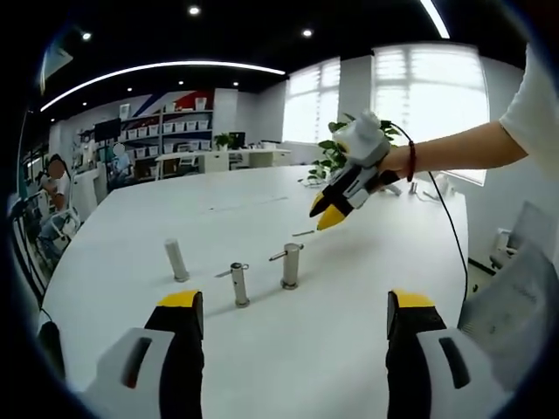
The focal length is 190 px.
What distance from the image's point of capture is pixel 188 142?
13.846 ft

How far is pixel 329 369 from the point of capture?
0.435ft

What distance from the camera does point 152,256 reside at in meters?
0.27

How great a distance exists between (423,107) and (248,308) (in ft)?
9.00

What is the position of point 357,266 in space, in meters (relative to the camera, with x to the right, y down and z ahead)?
(0.115, 0.094, 0.299)

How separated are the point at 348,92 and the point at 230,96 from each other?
3.71m

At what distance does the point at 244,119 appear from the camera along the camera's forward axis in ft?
16.52

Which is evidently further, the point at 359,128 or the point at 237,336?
the point at 359,128

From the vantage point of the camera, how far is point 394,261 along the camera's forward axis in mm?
313

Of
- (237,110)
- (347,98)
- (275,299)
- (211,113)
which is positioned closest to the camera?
(275,299)

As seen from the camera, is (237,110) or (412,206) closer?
(412,206)

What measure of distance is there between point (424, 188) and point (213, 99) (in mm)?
5497

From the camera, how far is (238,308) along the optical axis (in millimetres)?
204

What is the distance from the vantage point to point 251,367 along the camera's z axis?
13.2 cm

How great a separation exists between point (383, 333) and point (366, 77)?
3209 mm

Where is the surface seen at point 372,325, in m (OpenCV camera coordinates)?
(0.101, 0.141, 0.184)

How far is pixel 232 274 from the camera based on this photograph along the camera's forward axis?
188 millimetres

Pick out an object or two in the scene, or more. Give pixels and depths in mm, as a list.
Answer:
- loose cotter pin (303,232): 407 mm
